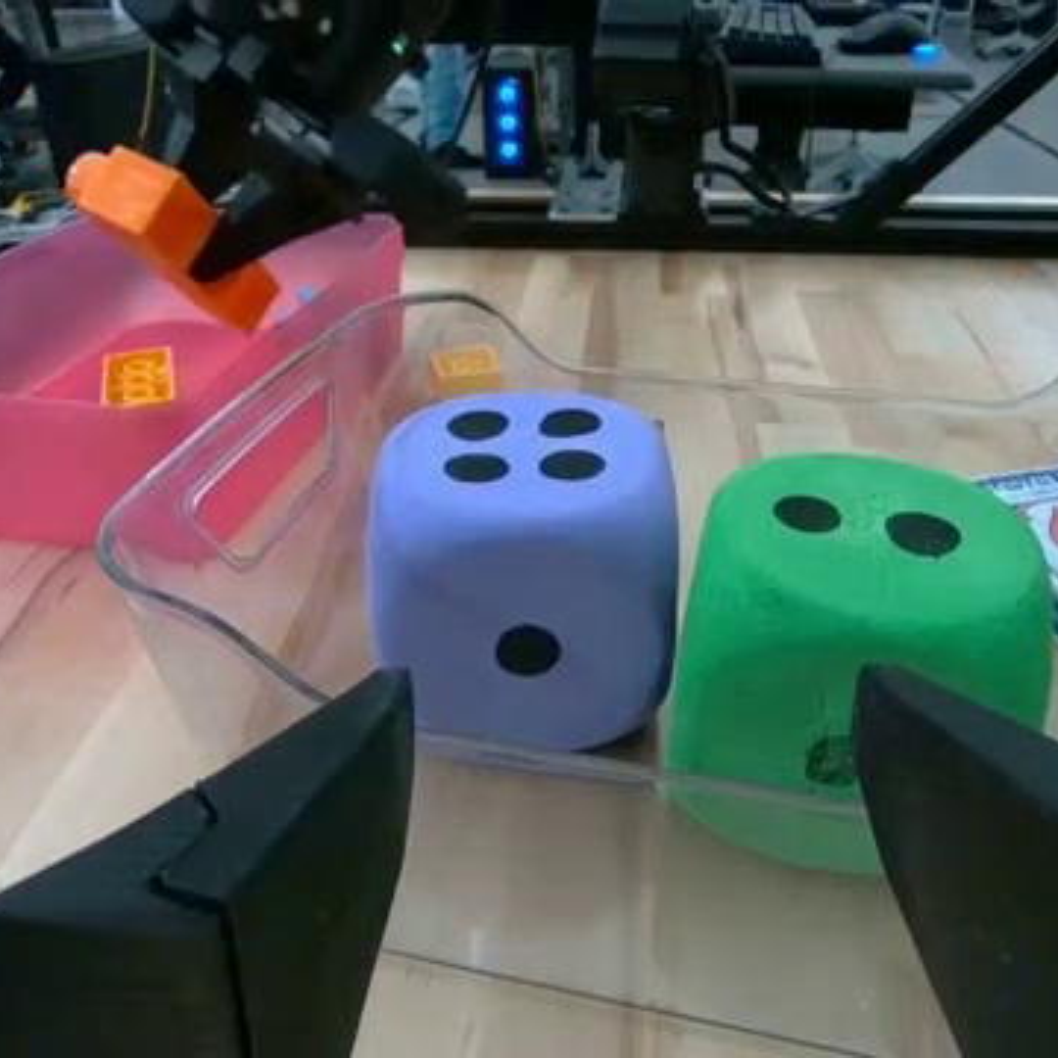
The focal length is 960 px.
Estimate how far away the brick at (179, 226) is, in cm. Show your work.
Real span ≈ 3.4 cm
Opposite edges: (151, 262), (203, 198)
Span in pixels = sqrt((203 - 151)^2 + (262 - 198)^2) = 82 px
Distance = focal length * real span / span in pixels = 960 * 3.4 / 82 = 39.8 cm
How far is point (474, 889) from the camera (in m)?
0.239
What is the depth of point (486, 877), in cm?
24.2
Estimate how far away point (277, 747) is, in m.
0.083
